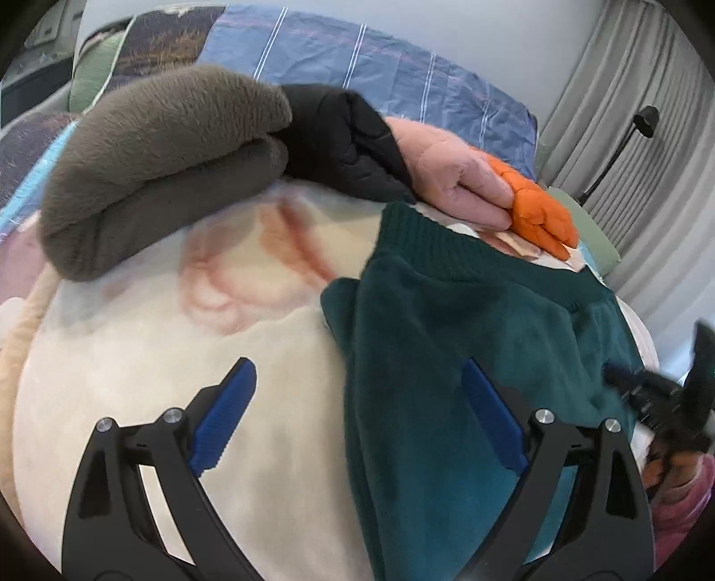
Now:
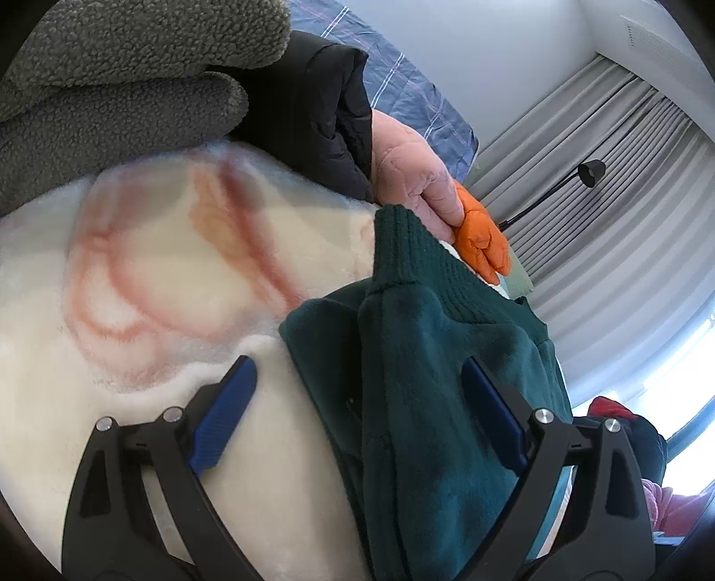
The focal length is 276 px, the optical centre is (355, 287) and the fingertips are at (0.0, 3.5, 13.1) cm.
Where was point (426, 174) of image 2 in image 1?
[451, 168]
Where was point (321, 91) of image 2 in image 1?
[331, 132]
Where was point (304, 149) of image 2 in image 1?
[338, 176]
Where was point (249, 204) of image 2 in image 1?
[302, 225]
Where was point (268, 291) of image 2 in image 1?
[316, 280]
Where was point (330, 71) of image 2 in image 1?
[332, 114]
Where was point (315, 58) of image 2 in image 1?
[320, 107]
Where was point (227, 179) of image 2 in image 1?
[284, 211]
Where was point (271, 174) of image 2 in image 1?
[320, 200]
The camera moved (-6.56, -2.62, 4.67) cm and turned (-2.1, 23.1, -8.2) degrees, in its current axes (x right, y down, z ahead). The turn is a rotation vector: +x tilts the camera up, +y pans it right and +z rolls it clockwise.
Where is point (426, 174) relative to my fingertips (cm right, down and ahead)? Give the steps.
In image 1: (451, 168)
Lens distortion: too large to triangulate
Depth by eye ≈ 29.8 cm
Right of the camera ≈ 8.3 cm
Down from the camera ≈ -13.3 cm
Offset = (right, down, depth) − fingertips = (8.3, -13.3, 29.8) − (0.0, 3.5, 13.1) = (8.3, -16.8, 16.7) cm
Between the fingers? no
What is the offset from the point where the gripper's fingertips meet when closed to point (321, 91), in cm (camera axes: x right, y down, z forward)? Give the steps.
In image 1: (331, 132)
Lens distortion: too large to triangulate
Depth by eye ≈ 16.6 cm
Right of the camera ≈ -2.5 cm
Down from the camera ≈ -14.6 cm
Offset = (right, down, depth) − fingertips = (-2.5, -14.6, 16.6) − (0.0, 3.5, 13.1) = (-2.5, -18.1, 3.5) cm
Between the fingers? no
